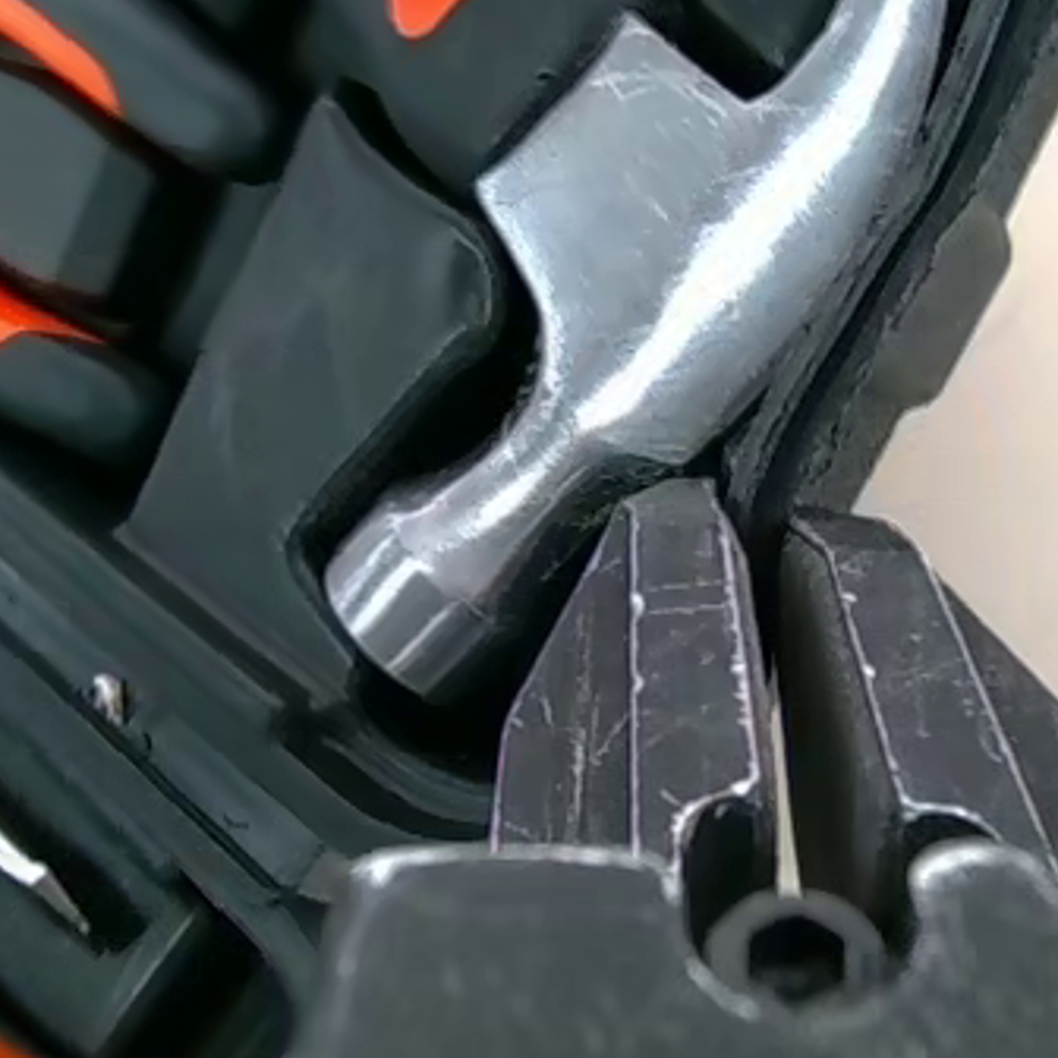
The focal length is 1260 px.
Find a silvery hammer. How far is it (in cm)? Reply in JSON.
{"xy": [675, 313], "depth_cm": 10.1}
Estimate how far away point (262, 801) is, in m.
0.129
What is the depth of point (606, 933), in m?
0.048
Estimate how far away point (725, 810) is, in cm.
6.3
